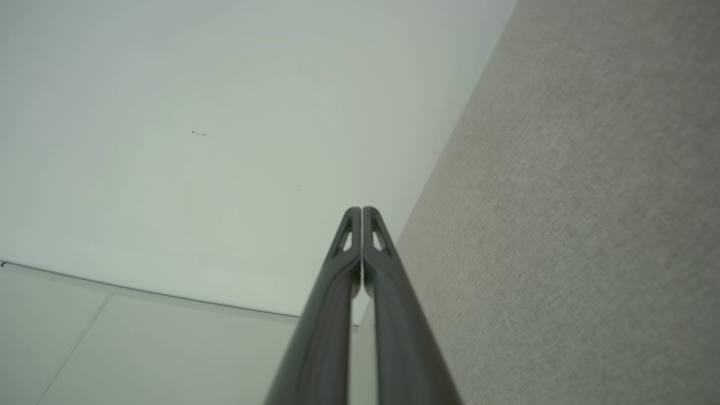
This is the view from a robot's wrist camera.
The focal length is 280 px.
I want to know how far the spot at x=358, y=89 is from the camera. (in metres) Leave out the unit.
0.585

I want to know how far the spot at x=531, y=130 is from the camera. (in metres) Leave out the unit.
0.229

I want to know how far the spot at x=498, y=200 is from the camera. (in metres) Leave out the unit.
0.249

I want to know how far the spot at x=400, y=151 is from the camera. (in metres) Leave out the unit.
0.661

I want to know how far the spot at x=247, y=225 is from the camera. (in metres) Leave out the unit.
0.830

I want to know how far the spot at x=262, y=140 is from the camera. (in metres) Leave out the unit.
0.666

